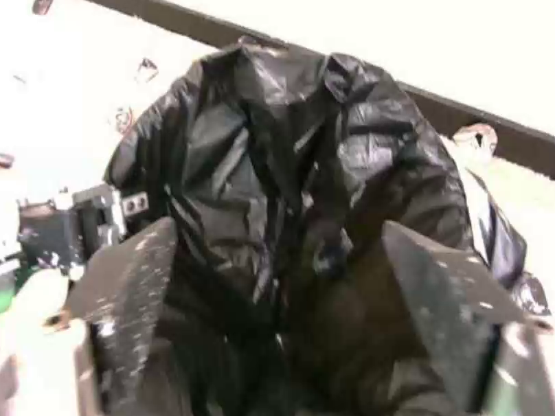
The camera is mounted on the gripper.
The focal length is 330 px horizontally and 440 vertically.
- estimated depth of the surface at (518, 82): 0.493 metres
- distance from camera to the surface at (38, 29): 0.770 metres
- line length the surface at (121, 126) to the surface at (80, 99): 0.129 metres
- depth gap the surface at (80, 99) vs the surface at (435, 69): 0.141 metres
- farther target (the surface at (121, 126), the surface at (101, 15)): The surface at (101, 15)
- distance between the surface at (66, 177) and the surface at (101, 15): 0.342 metres
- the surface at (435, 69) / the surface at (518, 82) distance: 0.109 metres
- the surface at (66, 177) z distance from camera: 0.606 metres
